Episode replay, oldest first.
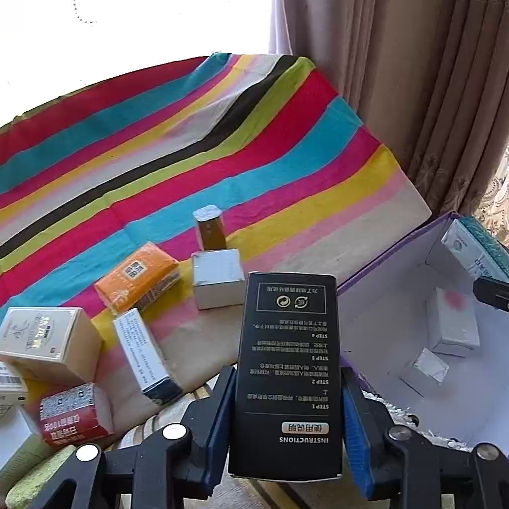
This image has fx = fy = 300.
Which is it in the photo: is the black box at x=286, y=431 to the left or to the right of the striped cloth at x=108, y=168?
right
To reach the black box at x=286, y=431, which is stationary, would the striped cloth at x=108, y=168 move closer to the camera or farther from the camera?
closer
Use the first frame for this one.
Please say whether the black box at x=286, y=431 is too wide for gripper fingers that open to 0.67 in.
yes
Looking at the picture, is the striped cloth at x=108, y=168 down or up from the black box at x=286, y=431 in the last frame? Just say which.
up
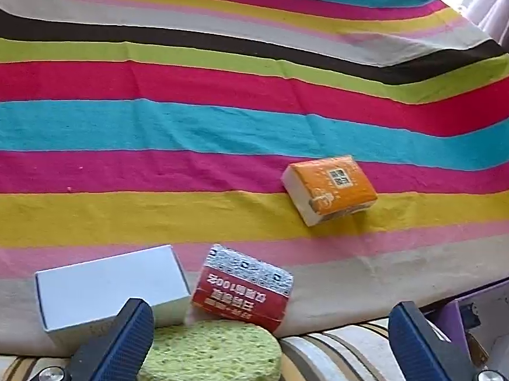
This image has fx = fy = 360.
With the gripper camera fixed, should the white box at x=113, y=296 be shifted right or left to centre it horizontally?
right
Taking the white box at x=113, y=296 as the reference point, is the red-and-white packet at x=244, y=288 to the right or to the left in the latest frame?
right
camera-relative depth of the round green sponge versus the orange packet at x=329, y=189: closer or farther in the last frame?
closer
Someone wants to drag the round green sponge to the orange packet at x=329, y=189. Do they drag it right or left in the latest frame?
right
